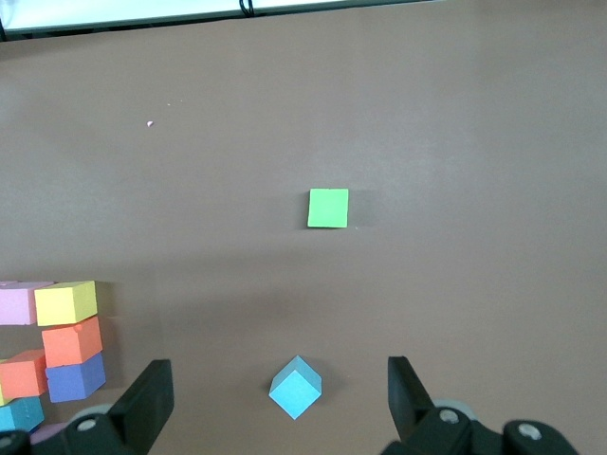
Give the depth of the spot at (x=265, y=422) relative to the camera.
64.4 centimetres

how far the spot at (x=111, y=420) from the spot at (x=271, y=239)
51.9 centimetres

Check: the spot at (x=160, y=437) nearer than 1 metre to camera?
yes

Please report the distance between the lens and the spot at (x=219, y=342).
63.9 centimetres

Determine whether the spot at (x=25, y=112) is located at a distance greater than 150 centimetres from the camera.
no

